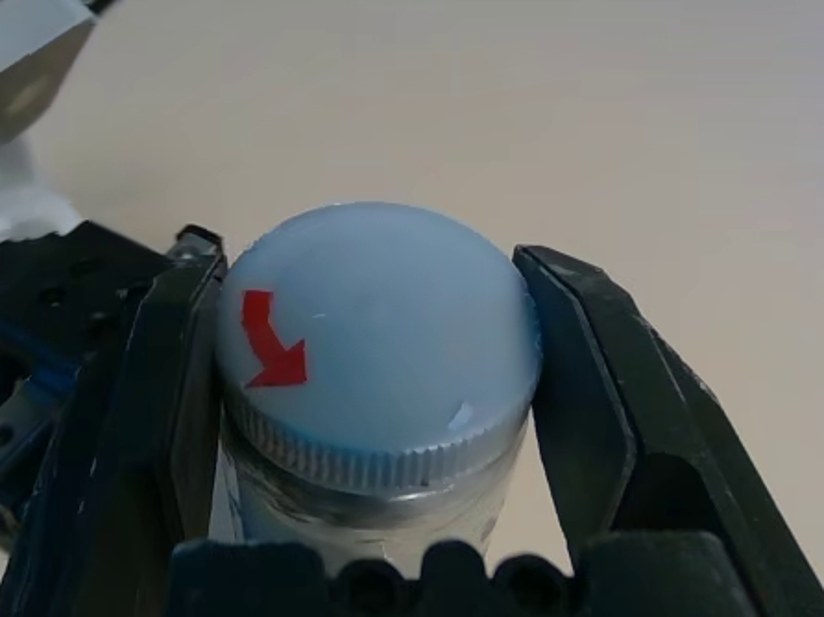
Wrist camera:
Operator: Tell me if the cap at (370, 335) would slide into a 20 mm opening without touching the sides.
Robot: no
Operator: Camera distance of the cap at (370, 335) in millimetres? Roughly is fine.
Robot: 107
